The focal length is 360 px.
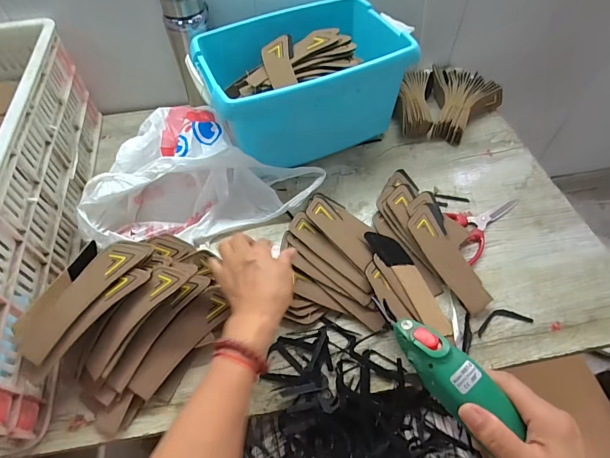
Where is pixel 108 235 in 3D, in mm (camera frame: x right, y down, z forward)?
(-285, 9, 518)

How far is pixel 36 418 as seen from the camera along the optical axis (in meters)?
0.404

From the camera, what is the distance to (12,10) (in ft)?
1.946

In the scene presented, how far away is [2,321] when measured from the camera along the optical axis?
0.367 m

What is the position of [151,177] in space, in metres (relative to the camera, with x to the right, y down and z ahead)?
(-0.223, -0.075, 0.520)

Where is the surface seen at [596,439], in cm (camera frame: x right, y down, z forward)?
(64.1, 46.2, 81.7)

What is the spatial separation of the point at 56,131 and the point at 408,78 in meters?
0.621

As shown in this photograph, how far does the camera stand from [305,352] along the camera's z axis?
0.449 meters

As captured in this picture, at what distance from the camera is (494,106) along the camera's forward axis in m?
0.720

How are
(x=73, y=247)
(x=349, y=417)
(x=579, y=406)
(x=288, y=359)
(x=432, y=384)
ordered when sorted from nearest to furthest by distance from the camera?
1. (x=432, y=384)
2. (x=349, y=417)
3. (x=288, y=359)
4. (x=73, y=247)
5. (x=579, y=406)

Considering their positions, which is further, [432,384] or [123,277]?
[123,277]

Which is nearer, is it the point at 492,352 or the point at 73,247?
the point at 492,352

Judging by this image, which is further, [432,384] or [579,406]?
[579,406]

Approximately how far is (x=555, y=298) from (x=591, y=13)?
2.674ft

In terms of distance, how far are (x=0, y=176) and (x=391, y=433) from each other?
0.527 metres

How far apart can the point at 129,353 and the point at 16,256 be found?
173 mm

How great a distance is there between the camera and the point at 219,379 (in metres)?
0.318

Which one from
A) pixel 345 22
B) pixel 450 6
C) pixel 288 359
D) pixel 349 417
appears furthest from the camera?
pixel 450 6

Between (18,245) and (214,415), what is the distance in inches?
12.54

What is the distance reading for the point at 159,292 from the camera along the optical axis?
0.411 m

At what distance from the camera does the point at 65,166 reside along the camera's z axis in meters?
0.562

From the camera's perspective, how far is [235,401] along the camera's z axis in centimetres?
31.8

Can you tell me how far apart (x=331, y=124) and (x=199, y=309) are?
1.177ft
